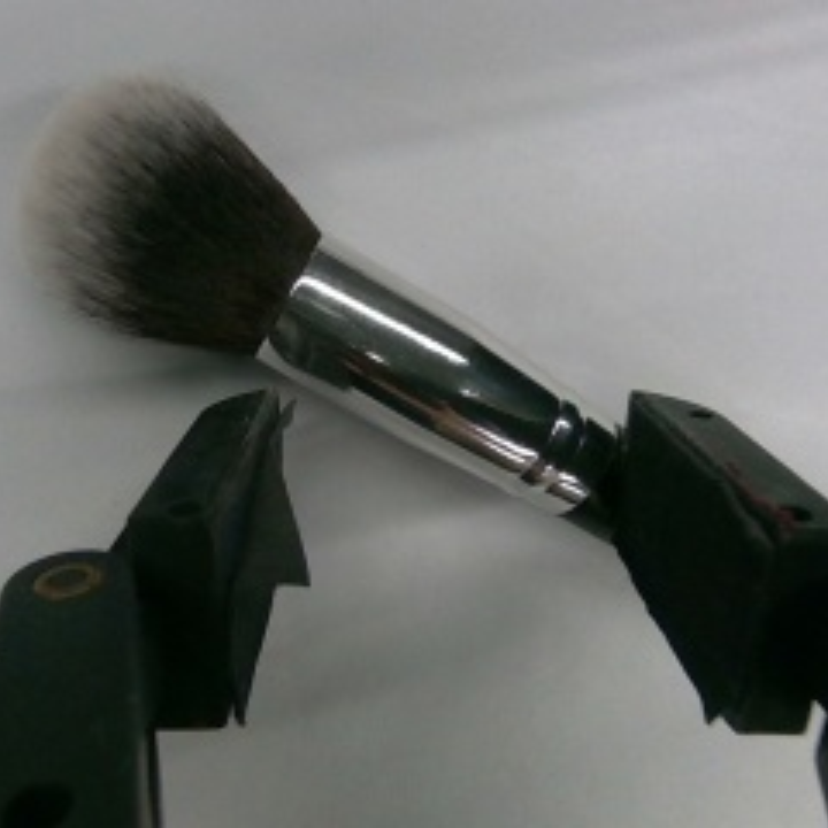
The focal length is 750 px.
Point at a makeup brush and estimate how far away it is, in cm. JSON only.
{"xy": [188, 253], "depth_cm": 10.5}
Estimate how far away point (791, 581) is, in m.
0.068
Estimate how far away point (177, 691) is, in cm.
7.2
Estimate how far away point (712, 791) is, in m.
0.129
